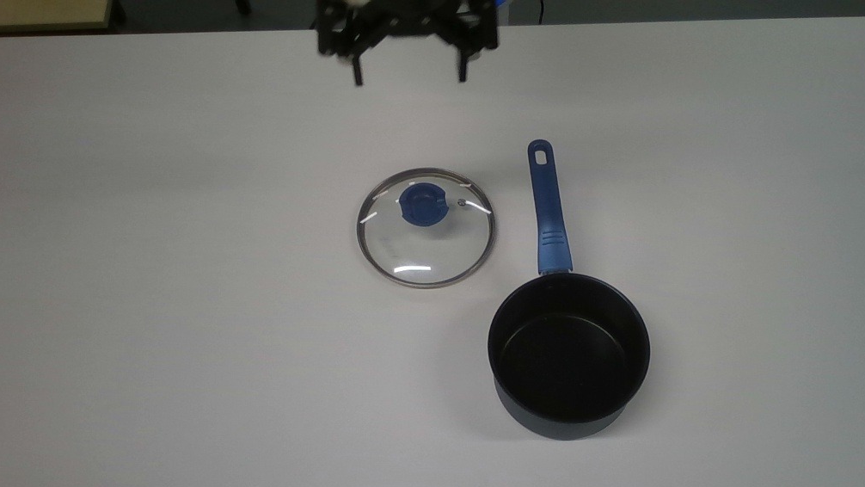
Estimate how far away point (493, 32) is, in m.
0.647
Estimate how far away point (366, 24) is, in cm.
63.8
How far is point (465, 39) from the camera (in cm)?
65.1
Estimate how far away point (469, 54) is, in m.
0.667
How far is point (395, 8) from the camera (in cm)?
57.3
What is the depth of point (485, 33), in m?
0.645
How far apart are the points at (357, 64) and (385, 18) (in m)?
0.065
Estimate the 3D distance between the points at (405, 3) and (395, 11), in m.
0.012
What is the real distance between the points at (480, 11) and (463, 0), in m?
0.016
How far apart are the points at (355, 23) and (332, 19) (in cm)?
3.5
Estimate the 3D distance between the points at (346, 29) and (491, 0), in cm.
12.8
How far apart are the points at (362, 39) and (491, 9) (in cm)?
10.8
